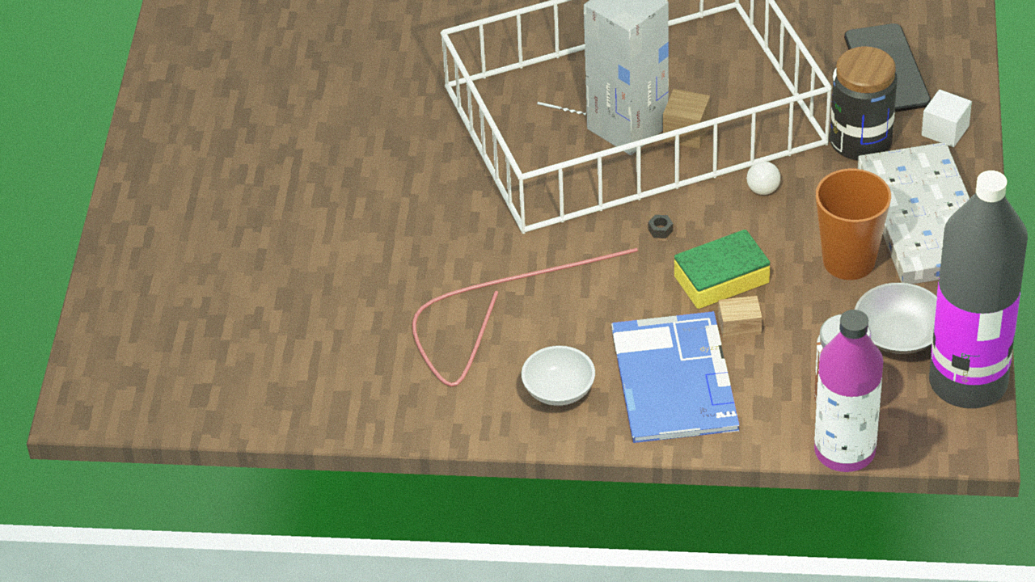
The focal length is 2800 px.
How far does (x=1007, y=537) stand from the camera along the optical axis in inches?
149.34

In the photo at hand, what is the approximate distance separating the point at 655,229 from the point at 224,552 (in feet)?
2.40

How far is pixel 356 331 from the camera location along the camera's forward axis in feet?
10.55

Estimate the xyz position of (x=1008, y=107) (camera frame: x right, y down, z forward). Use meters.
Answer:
(0.768, -0.286, 4.370)

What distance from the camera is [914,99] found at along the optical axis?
3.43m

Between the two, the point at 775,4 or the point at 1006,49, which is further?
the point at 1006,49

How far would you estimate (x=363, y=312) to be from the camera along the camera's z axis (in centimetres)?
323.5

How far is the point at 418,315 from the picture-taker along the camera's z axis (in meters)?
3.23

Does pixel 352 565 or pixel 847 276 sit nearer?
pixel 352 565

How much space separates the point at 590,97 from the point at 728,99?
0.614ft

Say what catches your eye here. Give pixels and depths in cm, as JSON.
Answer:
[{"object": "book", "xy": [674, 377], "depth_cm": 313.4}, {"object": "box", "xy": [626, 69], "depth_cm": 329.6}]

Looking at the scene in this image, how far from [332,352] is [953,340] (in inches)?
27.69

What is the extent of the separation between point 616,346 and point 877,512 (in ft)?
2.62

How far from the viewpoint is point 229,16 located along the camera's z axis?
3600 millimetres

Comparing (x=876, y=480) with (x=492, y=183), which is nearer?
(x=876, y=480)

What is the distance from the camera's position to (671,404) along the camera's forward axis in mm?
3107

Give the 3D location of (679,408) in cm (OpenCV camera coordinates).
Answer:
(18.0, 13.1, 310.3)

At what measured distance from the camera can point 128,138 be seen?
345.1 centimetres
